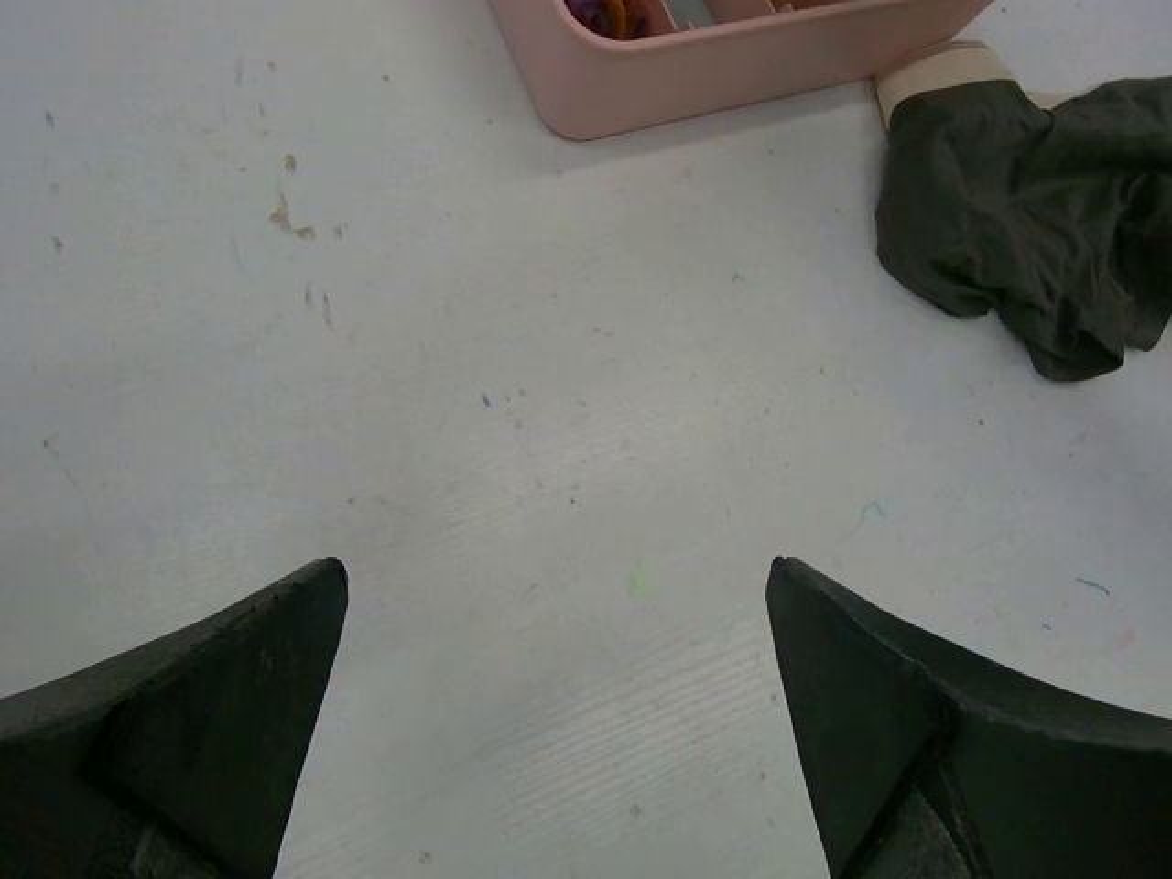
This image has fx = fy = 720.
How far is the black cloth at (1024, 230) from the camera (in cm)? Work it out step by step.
Real size ≈ 15.0 cm
Edge pixels: (1024, 94), (1024, 341)
Size in the image = 341 - 94 = 247 px
Distance from the camera = focal length × real size / size in the image = 720 × 15.0 / 247 = 43.7 cm
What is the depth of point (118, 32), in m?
0.340
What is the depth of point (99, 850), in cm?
7.2
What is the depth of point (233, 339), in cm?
32.3
